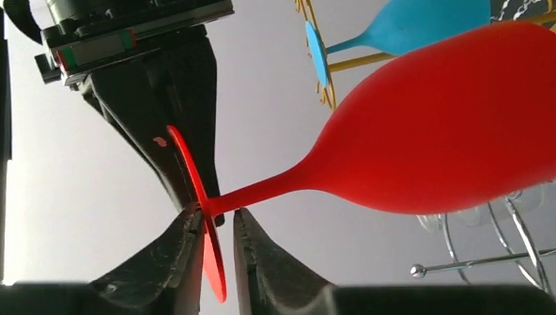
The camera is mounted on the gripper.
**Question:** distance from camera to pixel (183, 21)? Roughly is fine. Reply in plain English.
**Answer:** It's roughly 7 inches from the lens.

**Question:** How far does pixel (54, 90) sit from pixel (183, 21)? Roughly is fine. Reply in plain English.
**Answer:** Estimated: 31 inches.

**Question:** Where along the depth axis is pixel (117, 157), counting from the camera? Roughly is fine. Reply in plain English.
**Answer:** About 30 inches.

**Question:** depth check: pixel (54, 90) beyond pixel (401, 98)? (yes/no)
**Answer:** Yes

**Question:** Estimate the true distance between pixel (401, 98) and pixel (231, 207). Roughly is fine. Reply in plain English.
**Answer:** About 3 inches apart.

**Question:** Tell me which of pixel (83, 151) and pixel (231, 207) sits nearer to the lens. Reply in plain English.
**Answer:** Going with pixel (231, 207).

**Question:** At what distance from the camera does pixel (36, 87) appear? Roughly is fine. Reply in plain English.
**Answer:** The camera is 33 inches from pixel (36, 87).

